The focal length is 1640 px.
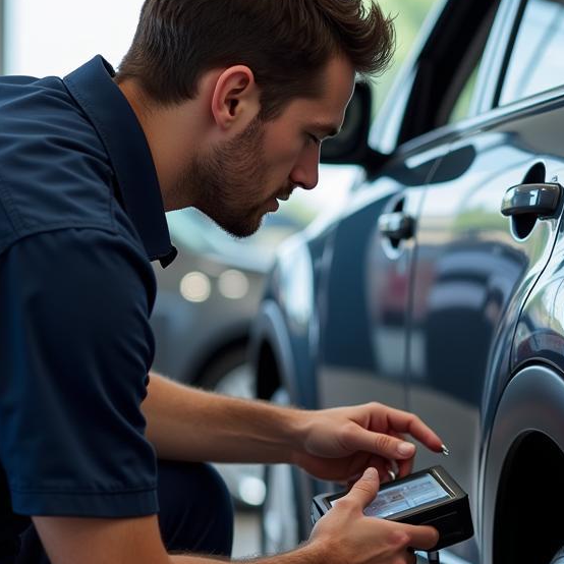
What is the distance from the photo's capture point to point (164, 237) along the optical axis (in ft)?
6.41

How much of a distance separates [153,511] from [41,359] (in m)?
0.20

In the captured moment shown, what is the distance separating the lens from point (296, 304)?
341 centimetres

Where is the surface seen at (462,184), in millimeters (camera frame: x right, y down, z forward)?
(270, -146, 2456)

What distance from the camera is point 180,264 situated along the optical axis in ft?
25.7

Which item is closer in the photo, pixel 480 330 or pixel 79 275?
pixel 79 275

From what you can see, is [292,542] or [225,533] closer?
[225,533]

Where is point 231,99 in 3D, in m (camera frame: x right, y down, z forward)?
(-0.06, -0.21, 1.90)

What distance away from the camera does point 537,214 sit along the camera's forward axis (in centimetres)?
203

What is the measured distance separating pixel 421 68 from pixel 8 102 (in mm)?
1475

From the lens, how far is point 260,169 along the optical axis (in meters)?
1.95

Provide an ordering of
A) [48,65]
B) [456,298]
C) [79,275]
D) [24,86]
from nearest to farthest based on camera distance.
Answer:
1. [79,275]
2. [24,86]
3. [456,298]
4. [48,65]

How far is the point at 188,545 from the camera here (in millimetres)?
2401

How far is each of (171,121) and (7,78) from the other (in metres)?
0.20

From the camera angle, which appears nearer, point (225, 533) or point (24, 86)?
point (24, 86)

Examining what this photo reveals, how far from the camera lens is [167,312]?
7.73 metres

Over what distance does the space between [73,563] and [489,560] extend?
0.74 metres

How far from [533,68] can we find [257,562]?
1015 millimetres

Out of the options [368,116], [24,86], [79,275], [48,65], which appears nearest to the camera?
[79,275]

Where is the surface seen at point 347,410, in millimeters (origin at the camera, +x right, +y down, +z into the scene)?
(94, 185, 2361)

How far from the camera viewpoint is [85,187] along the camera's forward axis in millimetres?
1668

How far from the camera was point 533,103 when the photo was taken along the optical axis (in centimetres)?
228

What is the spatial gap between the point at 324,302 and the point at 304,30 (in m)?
1.32
